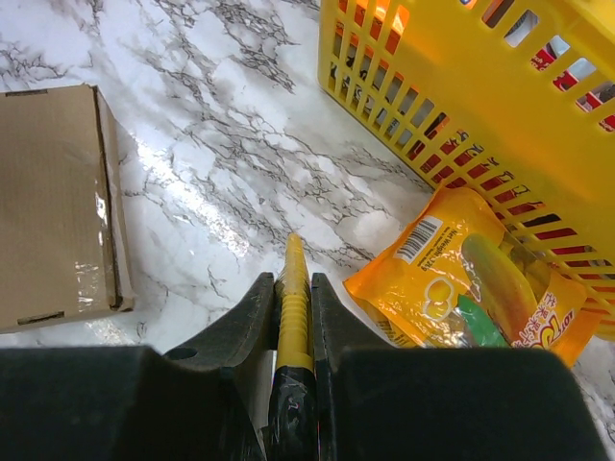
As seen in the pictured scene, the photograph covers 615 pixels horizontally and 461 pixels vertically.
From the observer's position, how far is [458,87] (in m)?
0.240

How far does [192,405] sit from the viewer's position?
0.050 metres

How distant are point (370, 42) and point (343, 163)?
0.124 meters

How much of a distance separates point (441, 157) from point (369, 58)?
0.326ft

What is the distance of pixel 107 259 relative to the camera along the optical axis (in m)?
0.273

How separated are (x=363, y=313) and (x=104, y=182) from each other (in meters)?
0.240

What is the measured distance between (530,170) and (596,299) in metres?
0.140

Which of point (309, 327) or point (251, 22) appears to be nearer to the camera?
point (309, 327)

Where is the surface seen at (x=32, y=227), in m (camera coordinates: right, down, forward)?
(-0.202, -0.004, 0.271)

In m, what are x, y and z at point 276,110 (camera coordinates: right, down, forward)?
(-0.034, -0.120, 0.373)

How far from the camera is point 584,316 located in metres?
0.312

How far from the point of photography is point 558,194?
0.248 m

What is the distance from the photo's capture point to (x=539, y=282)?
294 mm

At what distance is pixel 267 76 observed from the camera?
380 millimetres

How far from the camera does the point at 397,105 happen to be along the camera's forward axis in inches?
11.91

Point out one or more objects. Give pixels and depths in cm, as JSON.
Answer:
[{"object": "orange snack bag", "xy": [471, 288], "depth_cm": 28.6}]

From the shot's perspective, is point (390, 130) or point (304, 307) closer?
point (304, 307)

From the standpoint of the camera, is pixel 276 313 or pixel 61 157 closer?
pixel 276 313
